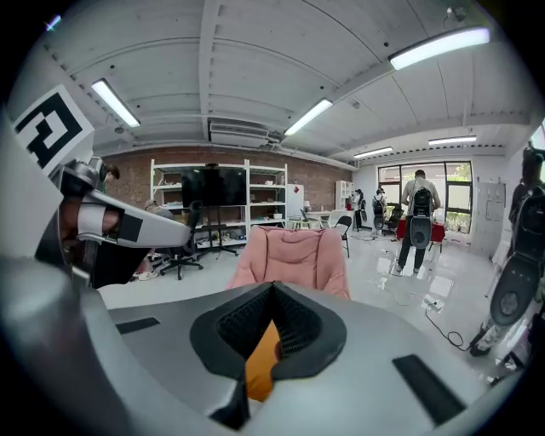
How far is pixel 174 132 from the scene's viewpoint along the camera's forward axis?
2343 mm

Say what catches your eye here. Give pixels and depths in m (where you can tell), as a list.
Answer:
- cushion (261, 362)
- chair (293, 255): 0.846 m

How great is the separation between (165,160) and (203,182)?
1.556 m

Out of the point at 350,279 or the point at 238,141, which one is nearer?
the point at 350,279

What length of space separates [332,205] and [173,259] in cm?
508.9

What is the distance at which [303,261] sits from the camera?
824mm

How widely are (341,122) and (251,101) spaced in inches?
77.53

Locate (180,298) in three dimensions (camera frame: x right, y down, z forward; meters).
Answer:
(-1.091, 0.930, 1.190)

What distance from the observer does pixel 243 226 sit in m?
3.388

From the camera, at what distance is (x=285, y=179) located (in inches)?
122.44

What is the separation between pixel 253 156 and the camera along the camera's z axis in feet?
10.975

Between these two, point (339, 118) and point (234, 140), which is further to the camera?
point (234, 140)

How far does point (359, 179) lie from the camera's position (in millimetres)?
4750

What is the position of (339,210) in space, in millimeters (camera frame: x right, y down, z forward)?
(1878, -257, 3437)

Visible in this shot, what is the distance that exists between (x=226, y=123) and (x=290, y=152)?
6.267ft

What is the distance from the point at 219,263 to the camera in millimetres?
2151

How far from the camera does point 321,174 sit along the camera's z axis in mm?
4378

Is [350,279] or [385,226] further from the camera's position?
[385,226]
